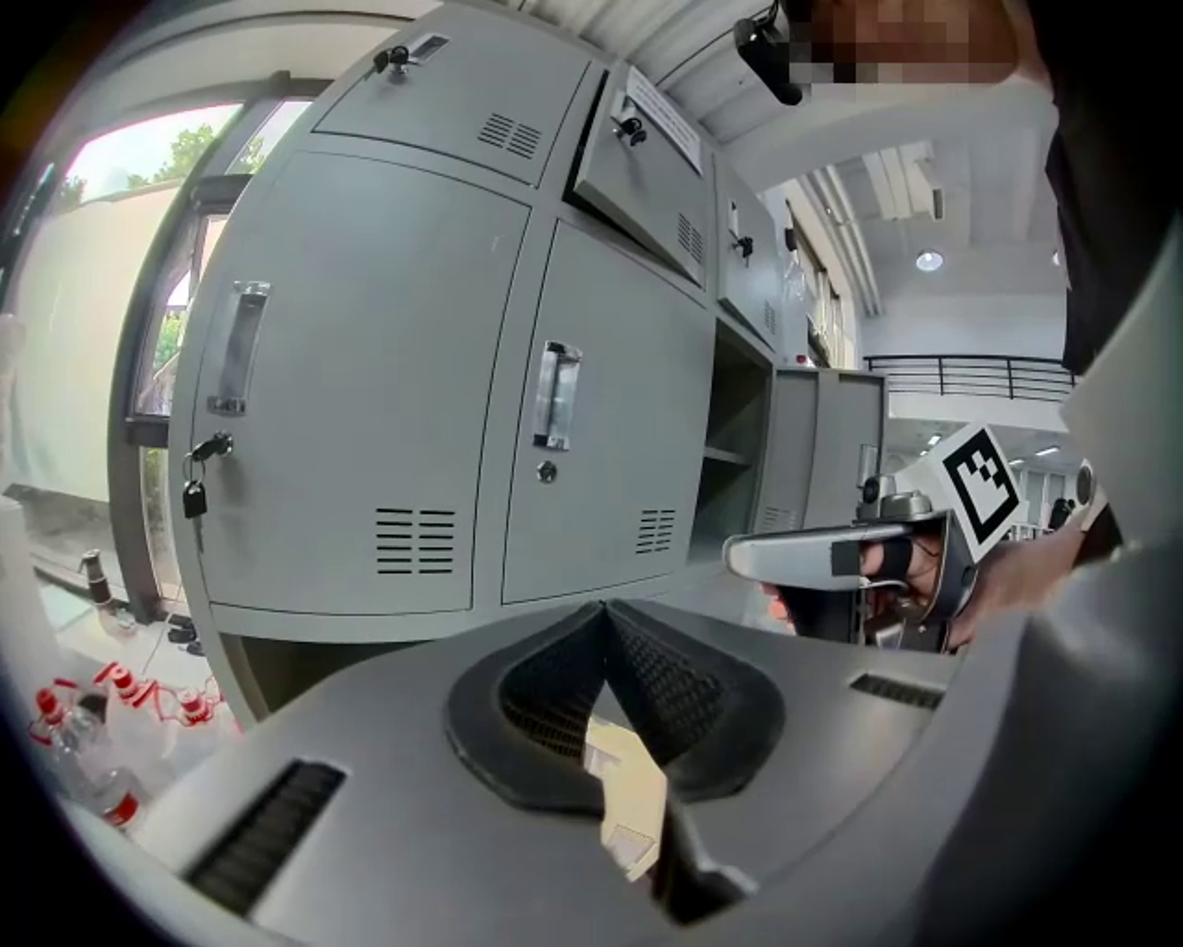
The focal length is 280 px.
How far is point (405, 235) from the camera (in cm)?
17.3
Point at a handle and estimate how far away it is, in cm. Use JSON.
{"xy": [561, 359], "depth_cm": 27.2}
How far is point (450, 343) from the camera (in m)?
0.213
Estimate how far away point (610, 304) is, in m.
0.296
